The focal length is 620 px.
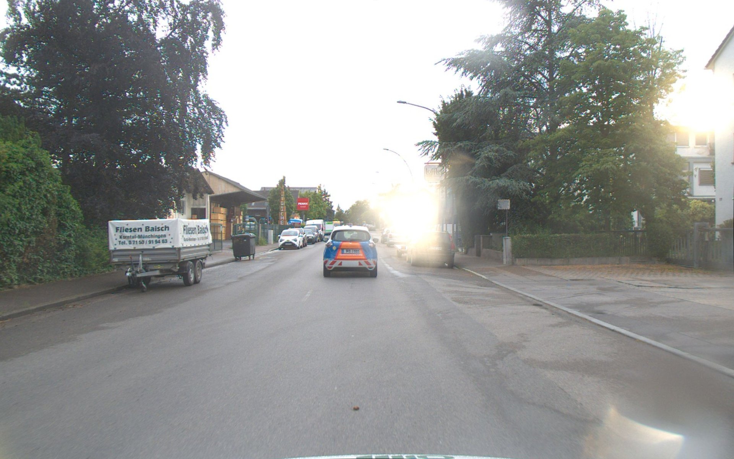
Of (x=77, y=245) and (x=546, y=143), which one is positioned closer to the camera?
(x=77, y=245)

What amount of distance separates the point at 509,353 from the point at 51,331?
7322 millimetres

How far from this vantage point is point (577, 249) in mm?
24367

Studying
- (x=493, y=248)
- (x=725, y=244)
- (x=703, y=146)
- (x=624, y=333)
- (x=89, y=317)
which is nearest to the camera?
(x=624, y=333)

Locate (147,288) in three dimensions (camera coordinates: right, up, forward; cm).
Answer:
(-577, -153, 1579)

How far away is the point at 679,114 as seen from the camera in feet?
91.0

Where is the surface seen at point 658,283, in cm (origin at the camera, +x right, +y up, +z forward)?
(792, -152, 1711)

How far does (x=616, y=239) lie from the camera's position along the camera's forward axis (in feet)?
97.4

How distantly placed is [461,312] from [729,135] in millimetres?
25964

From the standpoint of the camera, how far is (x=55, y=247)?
1717cm

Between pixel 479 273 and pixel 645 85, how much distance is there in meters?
13.4

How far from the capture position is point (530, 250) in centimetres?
2442

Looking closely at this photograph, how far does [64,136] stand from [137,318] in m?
13.2

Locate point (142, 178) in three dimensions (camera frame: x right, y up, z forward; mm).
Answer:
(-8756, 1711, 23425)

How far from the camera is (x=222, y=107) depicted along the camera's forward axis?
26.2 m

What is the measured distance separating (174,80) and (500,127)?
55.3 feet

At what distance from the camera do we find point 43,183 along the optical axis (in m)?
15.9

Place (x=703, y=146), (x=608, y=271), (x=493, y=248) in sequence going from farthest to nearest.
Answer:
(x=703, y=146) → (x=493, y=248) → (x=608, y=271)

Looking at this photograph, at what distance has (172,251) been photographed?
1608 centimetres

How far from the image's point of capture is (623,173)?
2326 centimetres

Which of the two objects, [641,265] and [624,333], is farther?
[641,265]

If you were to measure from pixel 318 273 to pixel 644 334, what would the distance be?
534 inches

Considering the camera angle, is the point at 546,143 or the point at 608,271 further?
the point at 546,143
